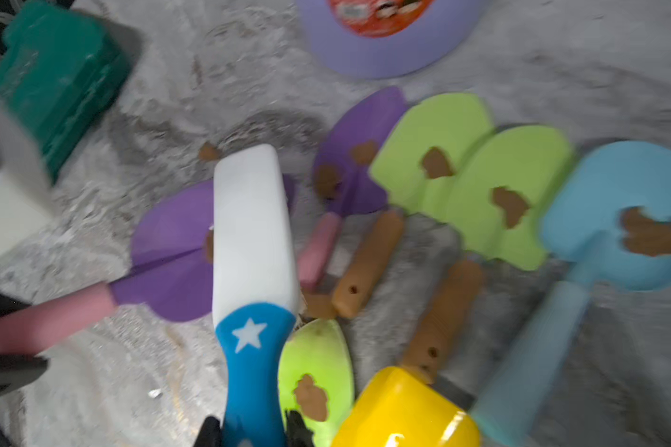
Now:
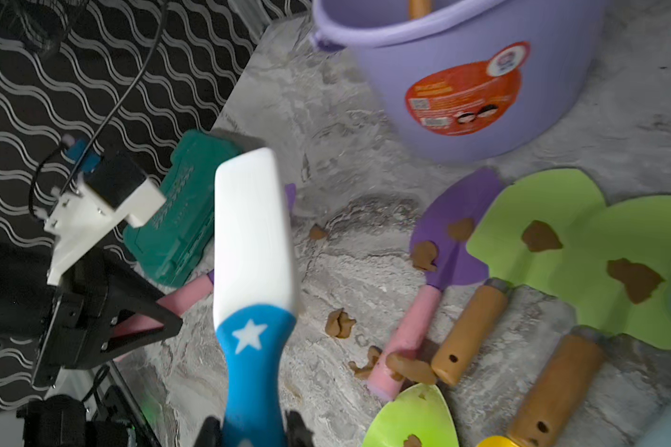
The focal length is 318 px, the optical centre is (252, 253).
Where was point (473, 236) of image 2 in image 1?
[376, 161]
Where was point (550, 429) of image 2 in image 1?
[439, 354]
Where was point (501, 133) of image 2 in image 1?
[413, 44]
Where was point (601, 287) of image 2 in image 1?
[484, 214]
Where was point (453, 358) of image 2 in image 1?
[353, 290]
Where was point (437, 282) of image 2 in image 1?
[339, 210]
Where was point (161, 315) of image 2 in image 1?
moved
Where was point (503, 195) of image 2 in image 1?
[406, 117]
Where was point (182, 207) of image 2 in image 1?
[21, 106]
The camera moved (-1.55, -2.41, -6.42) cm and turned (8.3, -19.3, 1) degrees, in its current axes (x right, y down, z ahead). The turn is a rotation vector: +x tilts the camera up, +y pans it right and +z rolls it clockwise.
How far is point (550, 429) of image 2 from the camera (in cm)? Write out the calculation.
Match in image 1: (439, 354)
Lens distortion: small, but non-square pixels can throw off triangulation
Estimated depth ~ 20.0 cm
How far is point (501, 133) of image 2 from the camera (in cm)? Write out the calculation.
Match in image 1: (413, 44)
Lens distortion: small, but non-square pixels can throw off triangulation
Estimated depth ~ 27.8 cm
